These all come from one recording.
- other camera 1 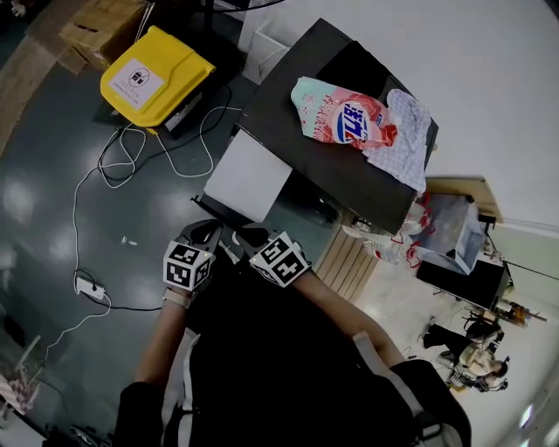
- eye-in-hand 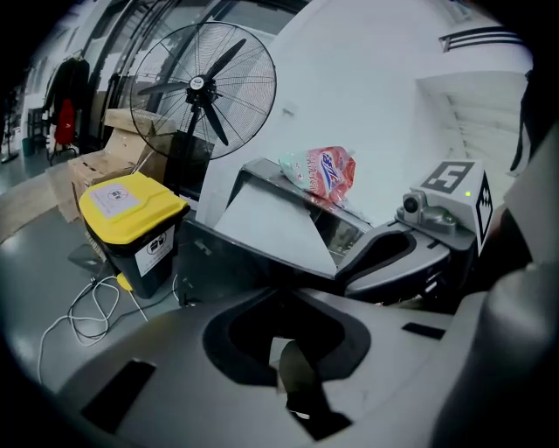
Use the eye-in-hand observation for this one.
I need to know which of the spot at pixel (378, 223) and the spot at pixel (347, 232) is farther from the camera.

the spot at pixel (378, 223)

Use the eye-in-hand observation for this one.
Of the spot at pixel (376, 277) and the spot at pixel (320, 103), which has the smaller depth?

the spot at pixel (376, 277)

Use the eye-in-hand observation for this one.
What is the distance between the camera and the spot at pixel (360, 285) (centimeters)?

roughly 9.4 centimeters

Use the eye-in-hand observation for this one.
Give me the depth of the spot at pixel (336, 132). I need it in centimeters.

roughly 84.9 centimeters

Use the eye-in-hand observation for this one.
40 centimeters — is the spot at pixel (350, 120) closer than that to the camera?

no

